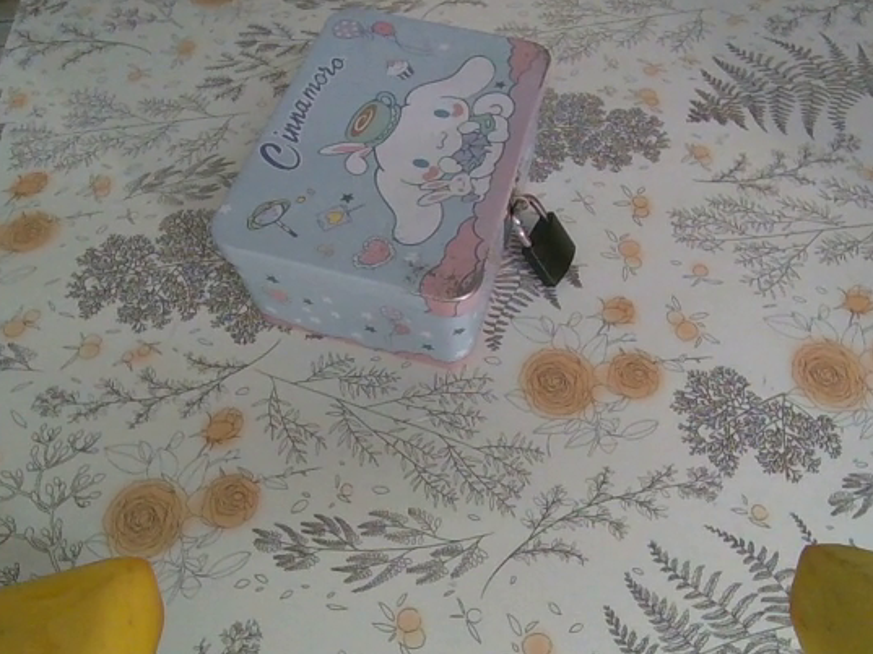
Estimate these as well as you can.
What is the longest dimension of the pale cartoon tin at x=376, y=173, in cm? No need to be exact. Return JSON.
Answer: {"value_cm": 18}
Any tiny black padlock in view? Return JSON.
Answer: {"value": true}
